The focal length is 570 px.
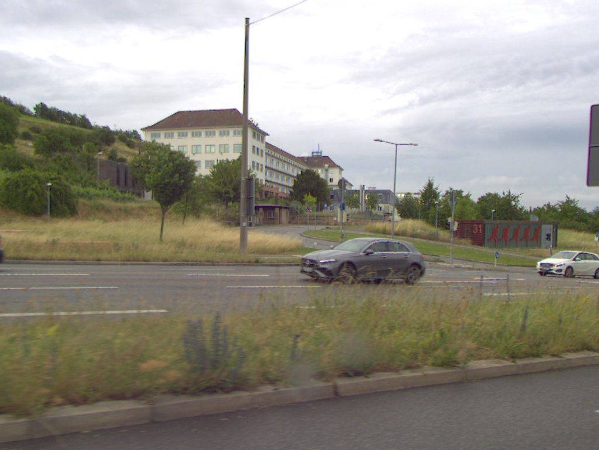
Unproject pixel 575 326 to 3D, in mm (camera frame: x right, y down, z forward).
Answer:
(4346, 1551, 9433)

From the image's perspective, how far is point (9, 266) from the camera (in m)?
16.0

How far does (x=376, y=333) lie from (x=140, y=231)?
32965 mm

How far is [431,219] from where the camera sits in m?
77.8

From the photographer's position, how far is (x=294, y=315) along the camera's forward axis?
857cm

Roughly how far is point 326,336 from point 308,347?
0.96 ft

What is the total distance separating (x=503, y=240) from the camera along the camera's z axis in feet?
214

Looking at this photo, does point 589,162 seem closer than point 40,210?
Yes

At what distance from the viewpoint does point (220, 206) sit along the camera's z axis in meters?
77.8

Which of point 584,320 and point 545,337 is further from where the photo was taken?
point 584,320

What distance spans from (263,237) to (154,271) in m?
21.8

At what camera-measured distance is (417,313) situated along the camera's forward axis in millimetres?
9749

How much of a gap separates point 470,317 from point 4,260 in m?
13.2

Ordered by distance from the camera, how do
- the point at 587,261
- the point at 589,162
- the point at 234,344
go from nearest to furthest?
the point at 234,344, the point at 589,162, the point at 587,261

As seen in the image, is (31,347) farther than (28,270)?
No

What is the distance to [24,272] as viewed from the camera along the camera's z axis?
1481cm

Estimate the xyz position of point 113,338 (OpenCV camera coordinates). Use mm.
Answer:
(-2001, 1164, 5944)

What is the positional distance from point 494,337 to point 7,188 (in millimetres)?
54783

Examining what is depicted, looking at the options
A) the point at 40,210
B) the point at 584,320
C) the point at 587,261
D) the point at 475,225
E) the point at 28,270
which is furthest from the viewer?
the point at 475,225

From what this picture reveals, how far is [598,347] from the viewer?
29.2 feet

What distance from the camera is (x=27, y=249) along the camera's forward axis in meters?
16.5

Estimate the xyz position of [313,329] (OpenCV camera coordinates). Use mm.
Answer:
(154, 1217, 6967)

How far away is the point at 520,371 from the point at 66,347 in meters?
5.67
